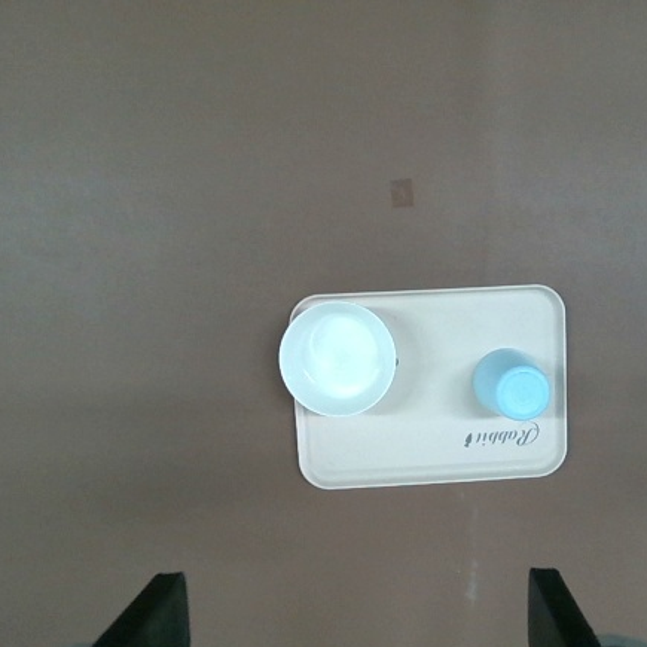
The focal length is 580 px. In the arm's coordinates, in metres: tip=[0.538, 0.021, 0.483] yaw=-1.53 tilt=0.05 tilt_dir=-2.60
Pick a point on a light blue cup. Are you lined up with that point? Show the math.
Light blue cup: pixel (509, 385)
Spot straight below the gripper: (376, 363)
Offset right in the image: about 0.130 m
Offset up in the image: about -0.017 m
Image right, in the arm's axes = (cos(yaw), sin(yaw)) = (cos(-1.53), sin(-1.53)) = (0.041, -0.999)
Image up, in the arm's axes = (-sin(yaw), cos(yaw)) = (0.999, 0.041)
Move = offset right * image right + offset up * image up = 0.130 * (0.041, -0.999) + (-0.017) * (0.999, 0.041) = (-0.012, -0.131) m
New position = tip + move = (0.538, 0.021) + (-0.012, -0.131) = (0.526, -0.110) m
Length of the move = sqrt((-0.012)^2 + (-0.131)^2) = 0.132 m
Lined up (within 0.02 m)? 0.132 >= 0.02, so no
